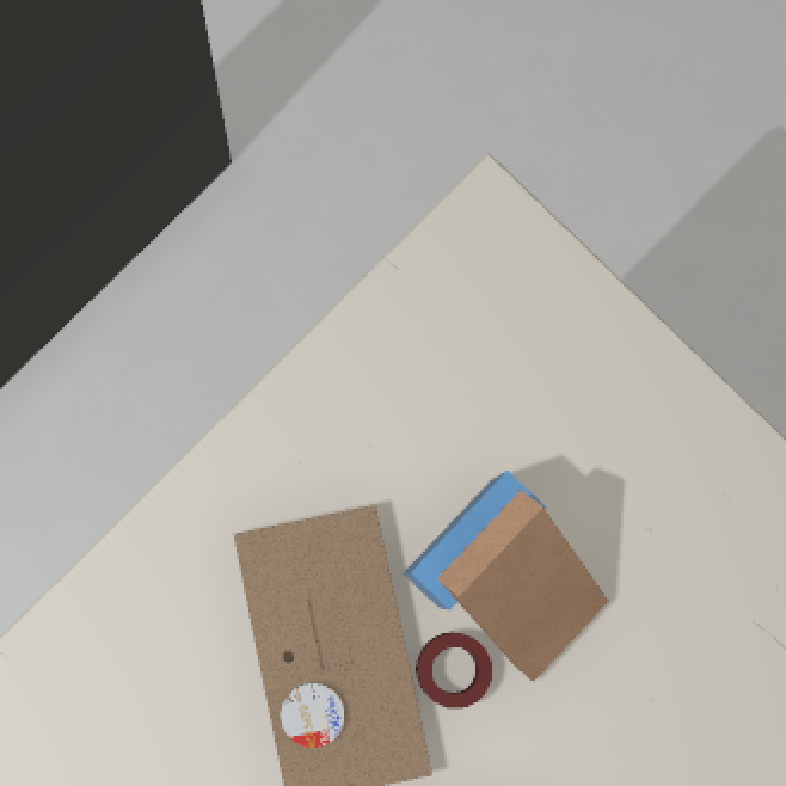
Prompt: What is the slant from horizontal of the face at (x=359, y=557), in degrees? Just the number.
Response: 0

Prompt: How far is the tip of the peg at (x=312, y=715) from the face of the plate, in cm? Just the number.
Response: 0.7

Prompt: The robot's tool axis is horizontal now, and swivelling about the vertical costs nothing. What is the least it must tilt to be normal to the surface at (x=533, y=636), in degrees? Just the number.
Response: 38

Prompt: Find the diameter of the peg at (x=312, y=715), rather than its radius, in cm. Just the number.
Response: 4.3

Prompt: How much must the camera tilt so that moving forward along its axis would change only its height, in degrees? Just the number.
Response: 8

